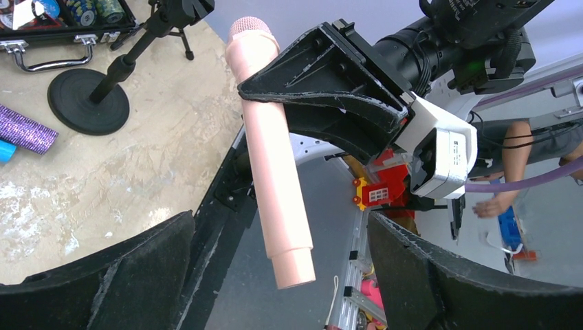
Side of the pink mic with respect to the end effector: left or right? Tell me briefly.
Left, judging by the image.
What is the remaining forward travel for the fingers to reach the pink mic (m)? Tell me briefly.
Around 0.151m forward.
